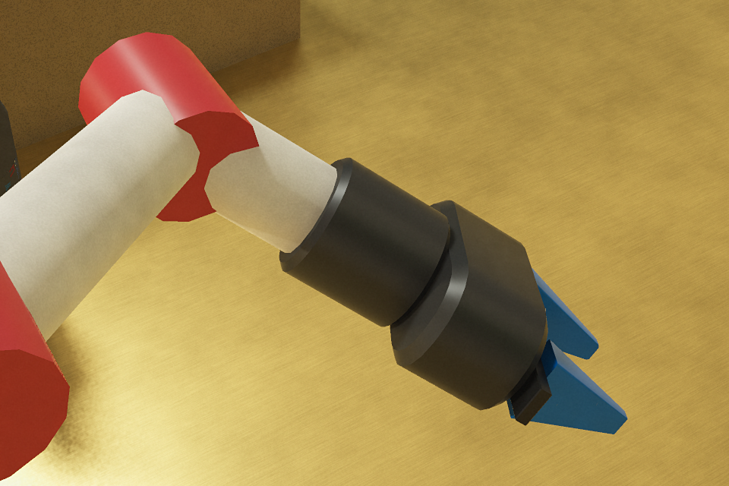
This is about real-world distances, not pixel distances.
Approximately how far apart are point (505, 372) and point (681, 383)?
0.244m

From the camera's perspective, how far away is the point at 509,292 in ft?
1.670

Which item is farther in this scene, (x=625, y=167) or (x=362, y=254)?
(x=625, y=167)

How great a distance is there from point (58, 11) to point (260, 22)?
167 millimetres

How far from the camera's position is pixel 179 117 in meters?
0.470

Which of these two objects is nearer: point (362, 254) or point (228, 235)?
point (362, 254)

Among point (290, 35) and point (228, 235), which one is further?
point (290, 35)

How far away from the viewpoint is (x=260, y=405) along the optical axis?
686 millimetres

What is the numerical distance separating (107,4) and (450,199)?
0.260 metres

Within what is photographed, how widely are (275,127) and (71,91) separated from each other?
0.140 meters

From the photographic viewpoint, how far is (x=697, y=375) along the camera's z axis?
71.4 centimetres

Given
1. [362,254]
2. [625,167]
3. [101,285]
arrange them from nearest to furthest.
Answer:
[362,254], [101,285], [625,167]

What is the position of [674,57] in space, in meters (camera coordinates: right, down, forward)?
(0.237, -0.142, 0.940)

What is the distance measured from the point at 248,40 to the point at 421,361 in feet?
1.524

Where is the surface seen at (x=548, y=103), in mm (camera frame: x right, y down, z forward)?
(134, -101, 893)

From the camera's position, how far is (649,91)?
2.978 ft

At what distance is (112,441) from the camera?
26.18 inches

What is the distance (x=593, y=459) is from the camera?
669mm

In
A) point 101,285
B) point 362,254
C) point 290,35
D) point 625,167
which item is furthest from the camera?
point 290,35

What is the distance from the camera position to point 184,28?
86.2cm

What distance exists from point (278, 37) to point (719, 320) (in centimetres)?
38.8

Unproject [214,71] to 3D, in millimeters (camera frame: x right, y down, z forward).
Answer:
(-110, -126, 904)

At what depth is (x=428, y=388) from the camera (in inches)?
27.54
